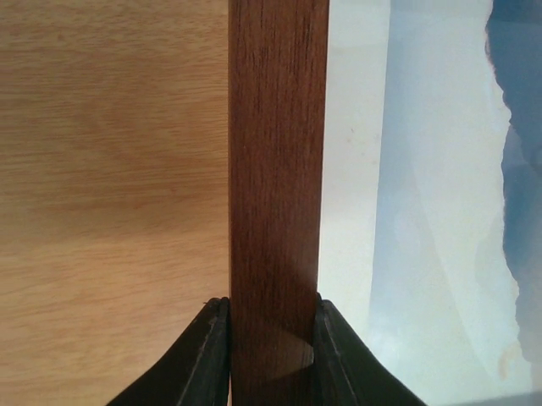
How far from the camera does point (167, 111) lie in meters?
0.147

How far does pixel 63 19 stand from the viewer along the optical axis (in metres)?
0.137

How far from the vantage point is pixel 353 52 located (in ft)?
0.519

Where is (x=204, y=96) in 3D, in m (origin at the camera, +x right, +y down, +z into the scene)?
(-0.029, -0.047, 0.149)

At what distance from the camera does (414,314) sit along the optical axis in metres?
0.173

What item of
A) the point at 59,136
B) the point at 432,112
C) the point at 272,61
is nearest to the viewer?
the point at 272,61

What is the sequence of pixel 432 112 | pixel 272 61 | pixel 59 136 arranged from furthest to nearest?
pixel 432 112 → pixel 59 136 → pixel 272 61

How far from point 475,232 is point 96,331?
195 mm

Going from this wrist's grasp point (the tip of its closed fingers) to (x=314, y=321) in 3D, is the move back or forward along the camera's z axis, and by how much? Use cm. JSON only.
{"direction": "back", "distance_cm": 1.8}

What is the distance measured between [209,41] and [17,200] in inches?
4.22

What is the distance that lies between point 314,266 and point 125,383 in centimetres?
12.7

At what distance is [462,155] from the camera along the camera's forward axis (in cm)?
17.2

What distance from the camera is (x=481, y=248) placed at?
0.583ft

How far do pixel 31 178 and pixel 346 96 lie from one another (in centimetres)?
14.5

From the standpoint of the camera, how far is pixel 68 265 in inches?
5.65

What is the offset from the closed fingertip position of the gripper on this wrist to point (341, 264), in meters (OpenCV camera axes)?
(0.036, -0.002, 0.069)

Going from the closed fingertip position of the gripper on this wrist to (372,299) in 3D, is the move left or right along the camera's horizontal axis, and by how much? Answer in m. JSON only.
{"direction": "right", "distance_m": 0.052}

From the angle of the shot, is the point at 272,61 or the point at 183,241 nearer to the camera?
the point at 272,61

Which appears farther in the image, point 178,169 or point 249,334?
point 178,169

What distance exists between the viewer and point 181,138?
0.487 feet

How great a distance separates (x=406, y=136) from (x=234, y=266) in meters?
0.128

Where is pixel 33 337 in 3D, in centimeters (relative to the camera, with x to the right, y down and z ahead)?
(-10.2, 5.9, 14.3)

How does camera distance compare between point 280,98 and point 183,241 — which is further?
point 183,241

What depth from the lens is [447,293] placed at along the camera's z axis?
0.577ft

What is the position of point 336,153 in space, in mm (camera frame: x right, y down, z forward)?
(33, -23, 160)

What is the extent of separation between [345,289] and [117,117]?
0.133 m

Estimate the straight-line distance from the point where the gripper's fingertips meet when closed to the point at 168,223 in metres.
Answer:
0.075
